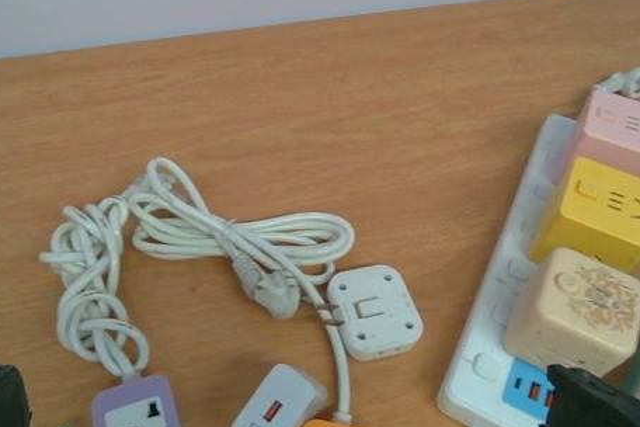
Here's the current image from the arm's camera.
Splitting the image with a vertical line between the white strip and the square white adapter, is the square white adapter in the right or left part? left
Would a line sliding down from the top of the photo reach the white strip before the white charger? yes
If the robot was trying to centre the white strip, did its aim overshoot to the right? no
